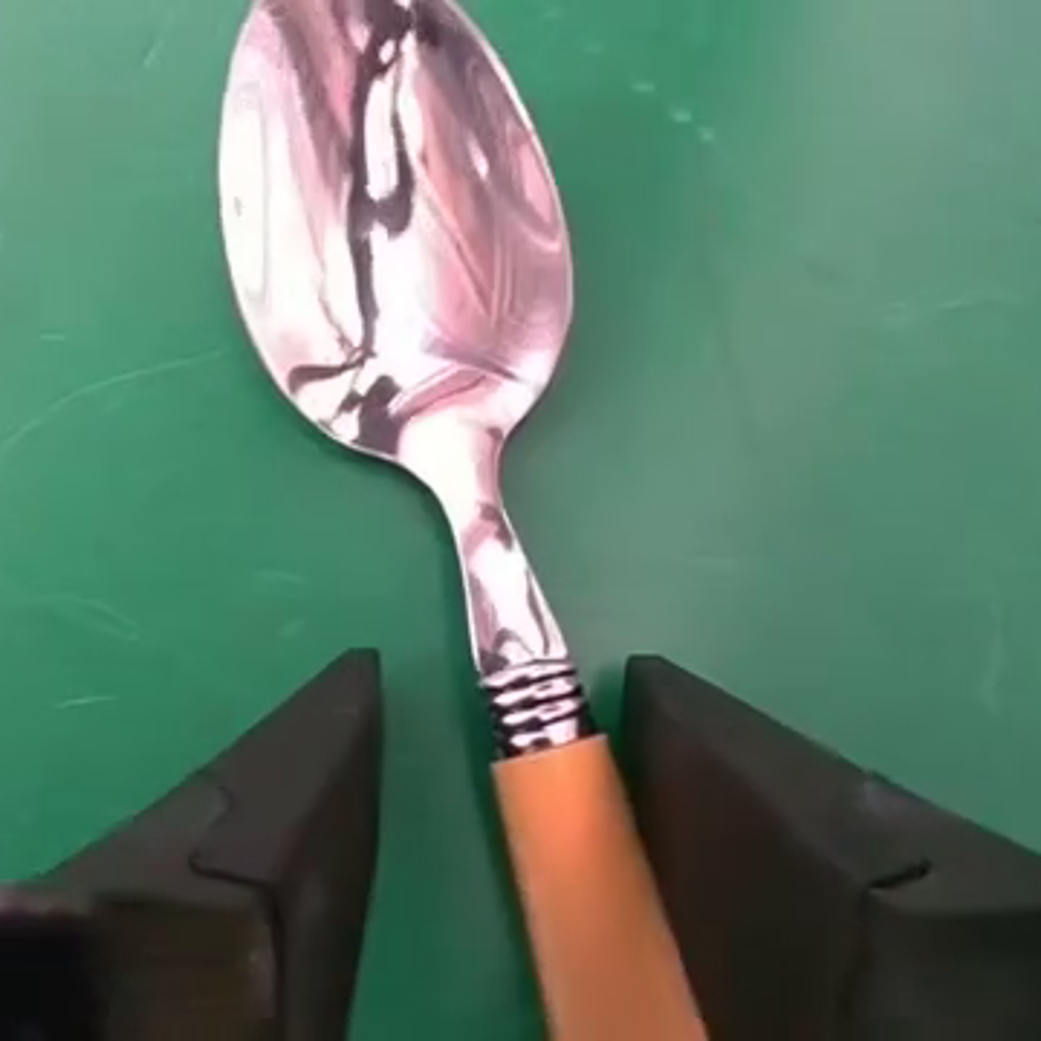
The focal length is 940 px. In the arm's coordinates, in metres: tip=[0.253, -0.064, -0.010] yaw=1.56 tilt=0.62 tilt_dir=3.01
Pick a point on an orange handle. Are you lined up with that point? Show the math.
Orange handle: at (585, 912)
Where the gripper would land, going straight down: (505, 691)
Error right in the image ~ 0.005 m
Error up in the image ~ -0.023 m
Image right, in the arm's axes = (cos(yaw), sin(yaw)) = (cos(1.56), sin(1.56)) = (0.011, 1.000)
Image up, in the arm's axes = (-sin(yaw), cos(yaw)) = (-1.000, 0.011)
Move = error right * image right + error up * image up = 0.005 * (0.011, 1.000) + (-0.023) * (-1.000, 0.011) = (0.023, 0.005) m
Goal = tip + move = (0.253, -0.064) + (0.023, 0.005) = (0.276, -0.059) m
Length of the move = sqrt(0.023**2 + 0.005**2) = 0.024 m
Lined up (within 0.02 m)? 0.024 >= 0.02, so no
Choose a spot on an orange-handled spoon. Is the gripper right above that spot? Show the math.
Orange-handled spoon: at (409, 276)
Where the gripper would land, going straight down: (505, 691)
Error right in the image ~ -0.012 m
Error up in the image ~ 0.043 m
Image right, in the arm's axes = (cos(yaw), sin(yaw)) = (cos(1.56), sin(1.56)) = (0.011, 1.000)
Image up, in the arm's axes = (-sin(yaw), cos(yaw)) = (-1.000, 0.011)
Move = error right * image right + error up * image up = -0.012 * (0.011, 1.000) + 0.043 * (-1.000, 0.011) = (-0.043, -0.012) m
Goal = tip + move = (0.253, -0.064) + (-0.043, -0.012) = (0.210, -0.076) m
Length of the move = sqrt((-0.043)**2 + (-0.012)**2) = 0.045 m
Lined up (within 0.02 m)? 0.045 >= 0.02, so no
